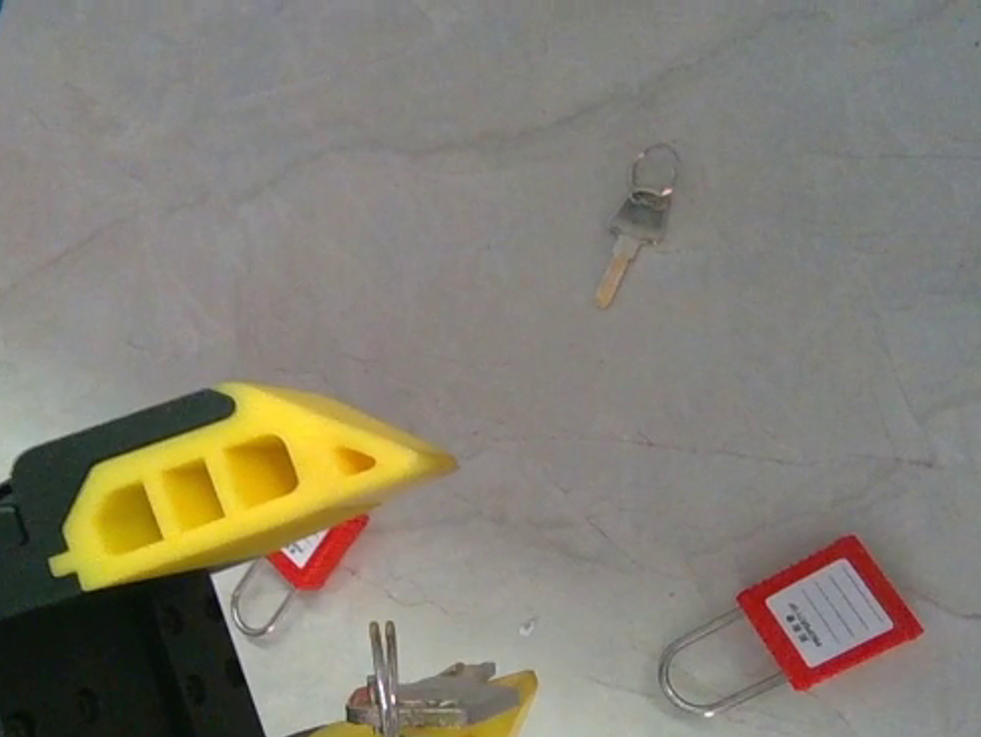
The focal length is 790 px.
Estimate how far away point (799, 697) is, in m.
0.29
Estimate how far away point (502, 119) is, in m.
0.37
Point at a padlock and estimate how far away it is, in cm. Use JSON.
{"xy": [803, 627], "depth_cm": 27.2}
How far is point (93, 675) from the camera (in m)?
0.15
